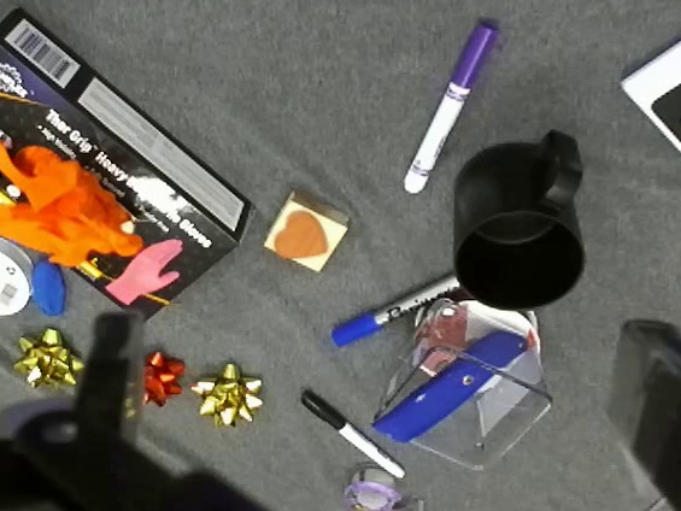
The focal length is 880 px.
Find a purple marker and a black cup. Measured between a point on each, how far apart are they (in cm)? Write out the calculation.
Purple marker: at (482, 37), depth ≈ 60.6 cm
Black cup: at (520, 254), depth ≈ 65.1 cm
Gap across the image ≈ 15.4 cm
Depth gap = 65.1 − 60.6 = 4.5 cm
Straight-line distance = √(gap across the image² + depth gap²) = √(15.4² + 4.5²) = 16.0 cm
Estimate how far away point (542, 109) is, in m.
0.636
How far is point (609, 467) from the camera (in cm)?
84.0
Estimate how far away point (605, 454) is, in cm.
83.2
